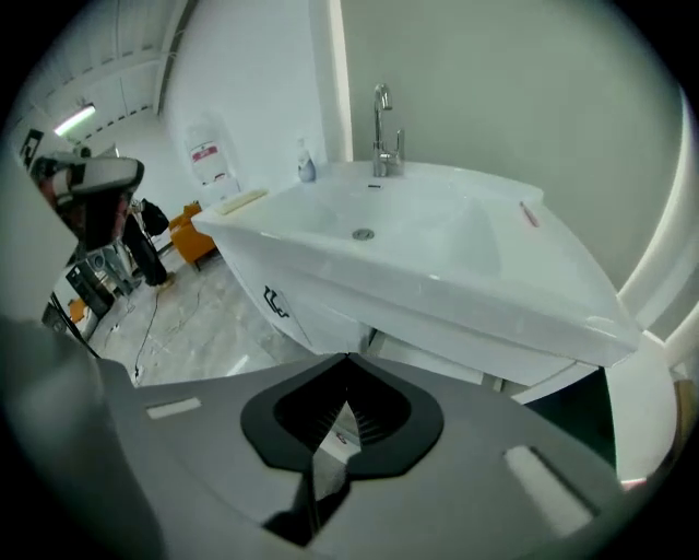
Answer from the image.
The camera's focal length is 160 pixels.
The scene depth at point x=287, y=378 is 3 in.
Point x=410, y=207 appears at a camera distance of 18 in.
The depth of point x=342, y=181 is 21 in.
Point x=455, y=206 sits 15 in from the camera.
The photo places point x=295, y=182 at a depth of 24 in.
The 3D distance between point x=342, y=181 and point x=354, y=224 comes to 7 in.
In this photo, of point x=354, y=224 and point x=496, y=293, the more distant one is point x=354, y=224.
